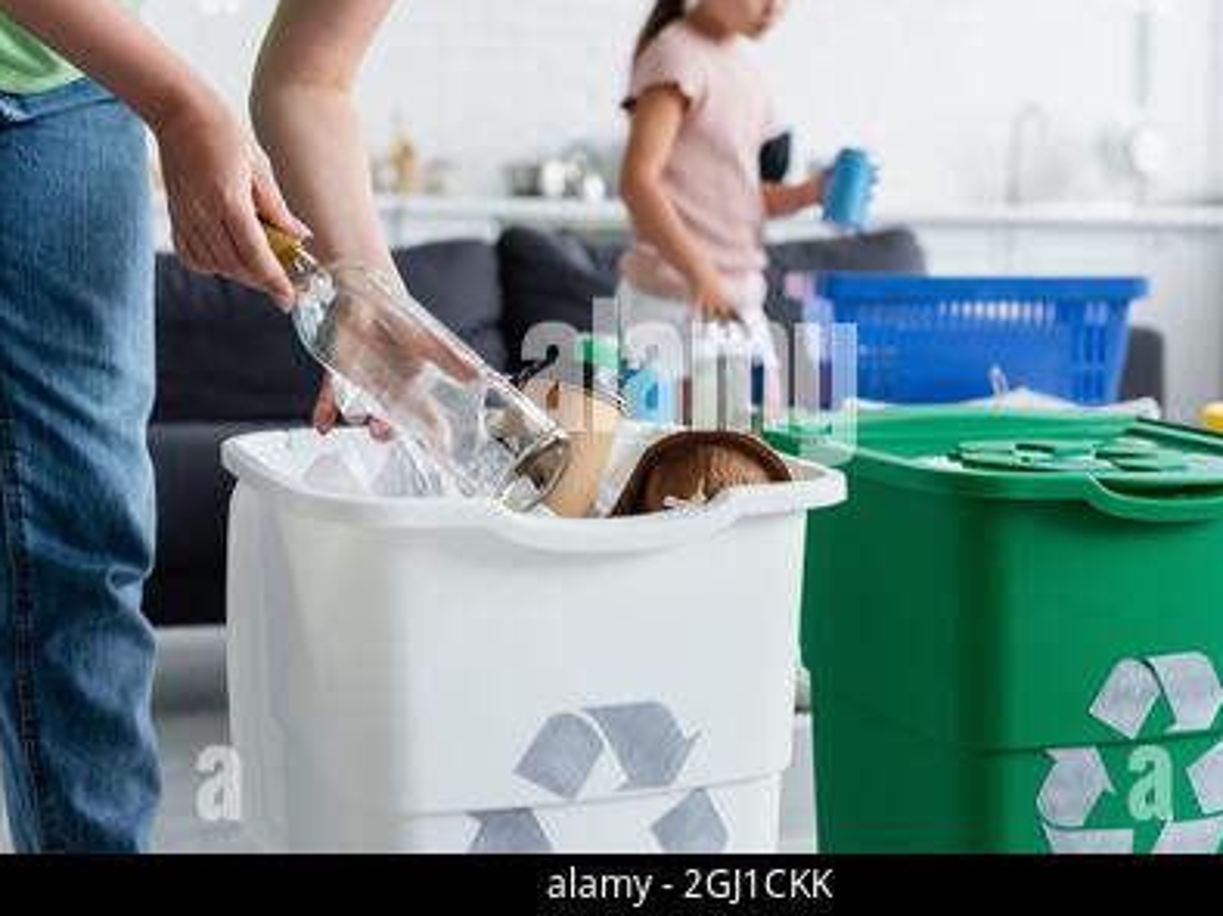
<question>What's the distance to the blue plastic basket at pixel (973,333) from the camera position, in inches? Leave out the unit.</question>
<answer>129.8</answer>
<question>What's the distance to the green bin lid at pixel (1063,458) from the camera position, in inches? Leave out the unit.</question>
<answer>83.3</answer>
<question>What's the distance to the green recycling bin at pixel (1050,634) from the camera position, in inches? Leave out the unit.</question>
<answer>79.0</answer>
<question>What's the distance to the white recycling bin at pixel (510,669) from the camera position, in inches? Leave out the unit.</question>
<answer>72.2</answer>
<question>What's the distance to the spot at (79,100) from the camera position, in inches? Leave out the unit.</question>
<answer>87.4</answer>
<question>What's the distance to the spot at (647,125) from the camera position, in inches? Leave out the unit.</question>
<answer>147.5</answer>
